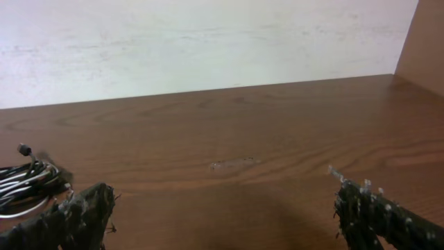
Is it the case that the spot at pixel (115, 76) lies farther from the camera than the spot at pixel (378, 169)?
Yep.
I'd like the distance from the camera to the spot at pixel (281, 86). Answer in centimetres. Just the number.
60
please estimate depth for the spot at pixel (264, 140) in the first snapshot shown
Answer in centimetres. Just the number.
41
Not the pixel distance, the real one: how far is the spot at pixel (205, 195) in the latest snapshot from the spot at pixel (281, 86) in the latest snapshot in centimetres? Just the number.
40
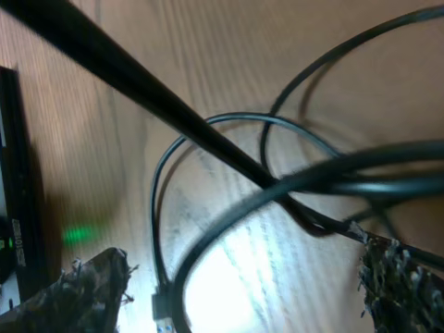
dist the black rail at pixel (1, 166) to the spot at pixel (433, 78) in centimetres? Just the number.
36
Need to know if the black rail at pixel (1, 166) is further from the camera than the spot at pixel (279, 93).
Yep.
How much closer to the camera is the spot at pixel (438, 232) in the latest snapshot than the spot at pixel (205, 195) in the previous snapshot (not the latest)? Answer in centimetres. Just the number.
17
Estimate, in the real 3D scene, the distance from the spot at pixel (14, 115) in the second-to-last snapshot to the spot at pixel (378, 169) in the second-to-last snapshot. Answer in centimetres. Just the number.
79
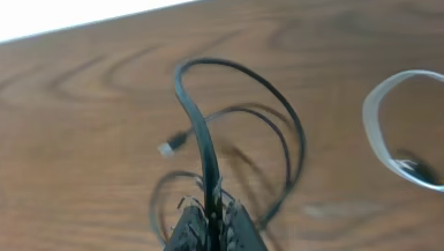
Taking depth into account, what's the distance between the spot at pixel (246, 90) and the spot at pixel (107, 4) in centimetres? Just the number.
25
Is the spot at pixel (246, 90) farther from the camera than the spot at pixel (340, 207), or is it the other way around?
spot at pixel (246, 90)
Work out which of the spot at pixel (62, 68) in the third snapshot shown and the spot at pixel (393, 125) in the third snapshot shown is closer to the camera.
spot at pixel (393, 125) in the third snapshot shown
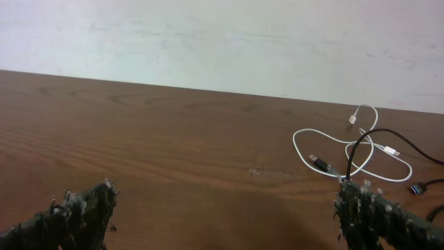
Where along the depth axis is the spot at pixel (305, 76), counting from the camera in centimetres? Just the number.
58
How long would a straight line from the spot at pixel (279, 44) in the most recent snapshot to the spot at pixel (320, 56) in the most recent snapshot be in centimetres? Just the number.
10
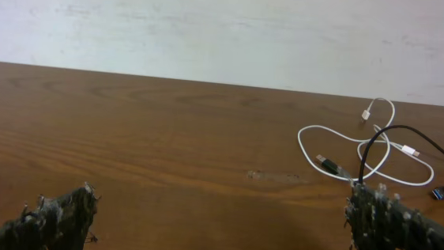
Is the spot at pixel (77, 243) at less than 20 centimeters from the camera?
Yep.
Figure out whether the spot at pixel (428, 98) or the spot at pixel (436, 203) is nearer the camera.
spot at pixel (436, 203)
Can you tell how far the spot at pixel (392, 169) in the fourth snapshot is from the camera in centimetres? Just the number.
38
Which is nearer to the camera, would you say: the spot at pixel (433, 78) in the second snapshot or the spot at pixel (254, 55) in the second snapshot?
spot at pixel (433, 78) in the second snapshot
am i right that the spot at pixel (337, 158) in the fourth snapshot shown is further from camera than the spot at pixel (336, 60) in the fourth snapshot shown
Nope.
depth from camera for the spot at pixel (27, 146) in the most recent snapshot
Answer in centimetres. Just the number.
38
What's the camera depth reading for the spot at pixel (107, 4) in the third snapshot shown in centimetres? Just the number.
54
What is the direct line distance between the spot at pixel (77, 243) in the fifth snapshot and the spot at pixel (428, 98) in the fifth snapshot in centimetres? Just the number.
73
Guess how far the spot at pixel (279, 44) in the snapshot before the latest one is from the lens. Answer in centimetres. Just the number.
55
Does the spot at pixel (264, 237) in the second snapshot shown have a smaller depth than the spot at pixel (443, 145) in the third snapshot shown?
Yep.
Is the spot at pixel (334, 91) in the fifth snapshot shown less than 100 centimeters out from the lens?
Yep.
